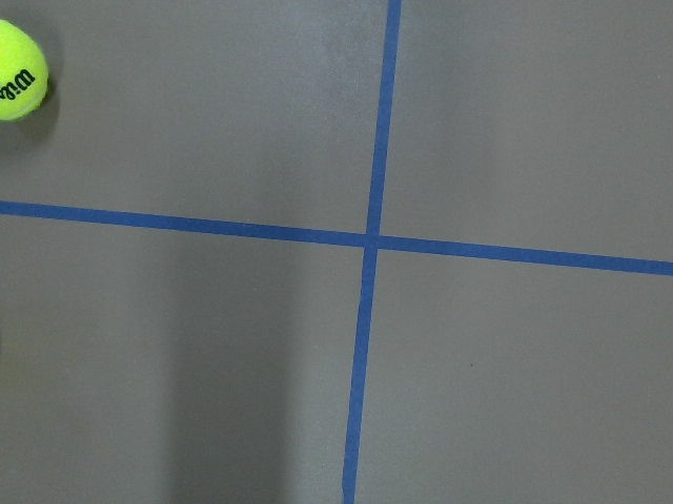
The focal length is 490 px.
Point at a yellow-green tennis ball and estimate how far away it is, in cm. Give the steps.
Location: (24, 70)
Endpoints: (24, 33), (24, 116)
Span in the image = 116 - 33 = 83 px
Physical span ≈ 5.5 cm
Distance from the camera = focal length × physical span / span in the image = 490 × 5.5 / 83 = 32.5 cm
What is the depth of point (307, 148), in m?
0.367
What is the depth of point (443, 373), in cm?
36.1
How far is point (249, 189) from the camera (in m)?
0.366
